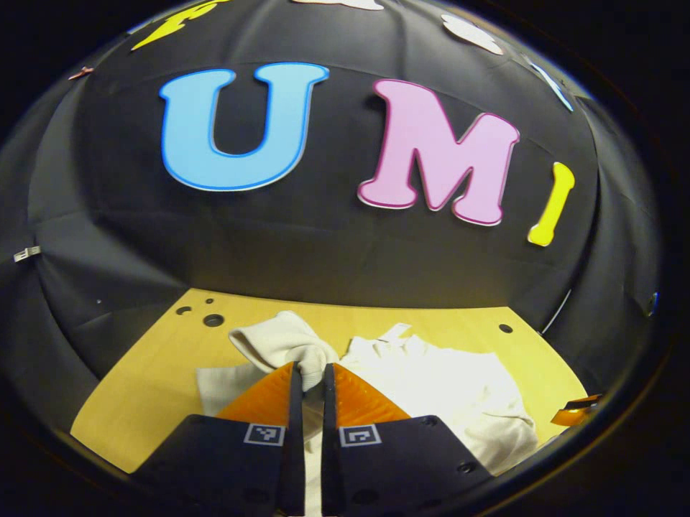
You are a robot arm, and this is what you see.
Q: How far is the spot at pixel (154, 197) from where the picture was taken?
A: about 36.6 centimeters
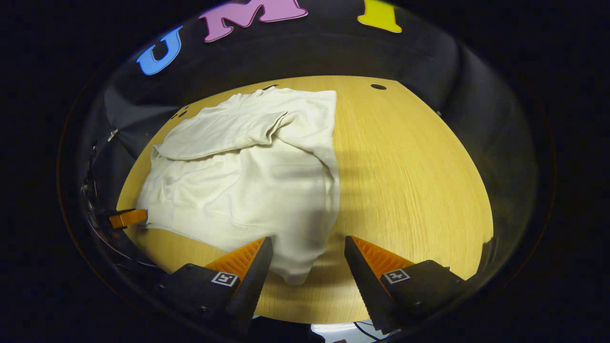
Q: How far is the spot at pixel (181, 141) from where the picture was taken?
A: about 31.9 centimeters
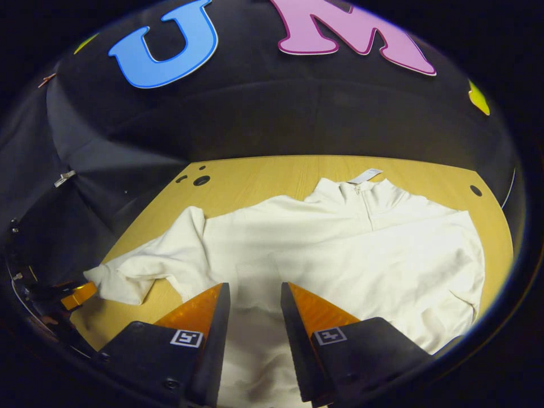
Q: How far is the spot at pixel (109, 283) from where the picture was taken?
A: about 23.8 centimeters
